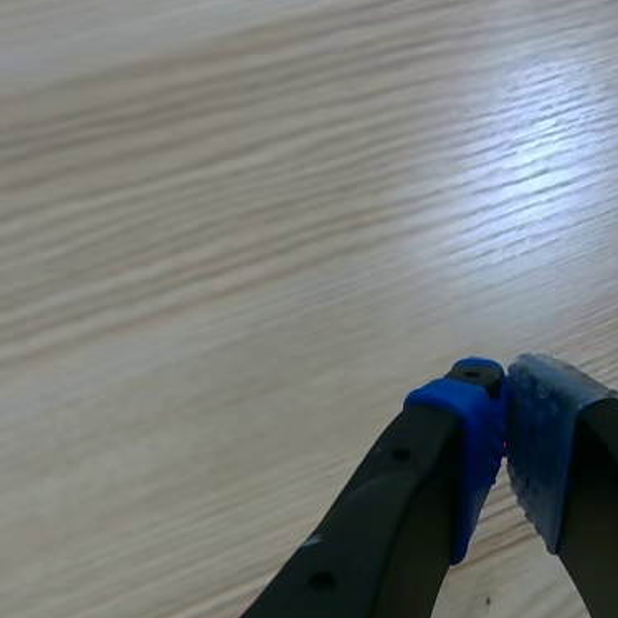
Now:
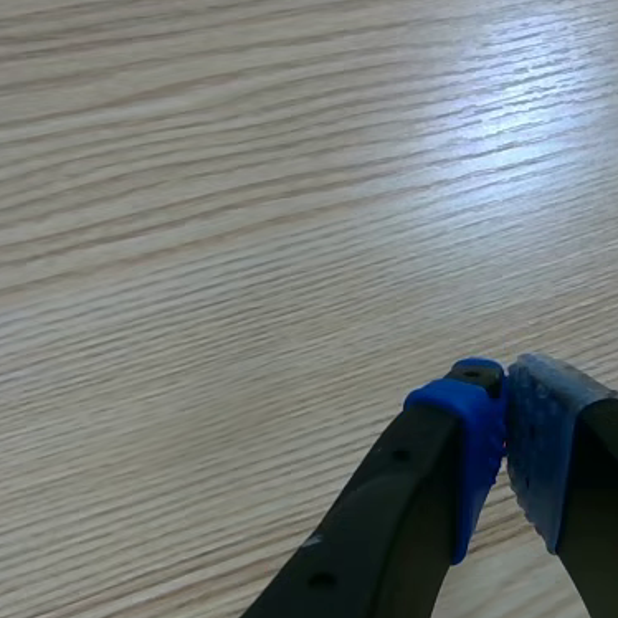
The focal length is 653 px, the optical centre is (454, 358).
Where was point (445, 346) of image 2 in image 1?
[501, 349]
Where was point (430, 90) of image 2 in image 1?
[469, 130]
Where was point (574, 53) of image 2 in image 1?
[593, 88]
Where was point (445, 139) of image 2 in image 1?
[486, 171]
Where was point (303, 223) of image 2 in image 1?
[367, 252]
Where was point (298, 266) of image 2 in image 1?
[365, 289]
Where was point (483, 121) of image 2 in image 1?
[518, 152]
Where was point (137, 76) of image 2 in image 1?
[219, 141]
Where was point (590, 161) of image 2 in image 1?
[616, 179]
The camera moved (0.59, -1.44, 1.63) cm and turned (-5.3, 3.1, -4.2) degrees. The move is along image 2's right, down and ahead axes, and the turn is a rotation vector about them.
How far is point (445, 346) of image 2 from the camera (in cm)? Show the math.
Match in image 1: (501, 349)
Lens distortion: small
Corrected for the turn = (501, 349) rotated by (5.3, -3.1, 4.2) degrees = (469, 291)
Shift in y = 291 − 346 = -55 px
Pixels from centre = 291 − 358 = -67 px
Depth = (focal length × move down − pixels from centre × move ahead) ÷ shift = (653 × (-1.44) − (-67) × 1.63) ÷ (-55) = (-940.32 − (-109.21)) ÷ (-55) = -831.11 ÷ (-55) = 15.1 cm
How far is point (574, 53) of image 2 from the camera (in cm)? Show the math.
Match in image 1: (593, 88)
Lens distortion: small
Corrected for the turn = (593, 88) rotated by (5.3, -3.1, 4.2) degrees = (584, 28)
Shift in y = 28 − 53 = -25 px
Pixels from centre = 28 − 358 = -330 px
Depth = (focal length × move down − pixels from centre × move ahead) ÷ shift = (653 × (-1.44) − (-330) × 1.63) ÷ (-25) = (-940.32 − (-537.9)) ÷ (-25) = -402.42 ÷ (-25) = 16.1 cm
